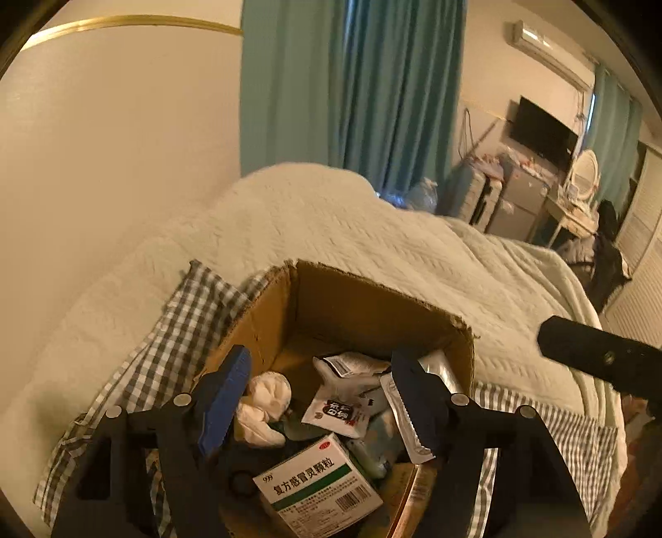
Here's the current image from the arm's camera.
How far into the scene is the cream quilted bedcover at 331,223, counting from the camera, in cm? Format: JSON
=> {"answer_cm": 53.3}
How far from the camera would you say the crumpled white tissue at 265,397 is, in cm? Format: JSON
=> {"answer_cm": 22.9}
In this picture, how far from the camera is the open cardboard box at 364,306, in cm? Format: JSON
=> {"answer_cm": 30.6}
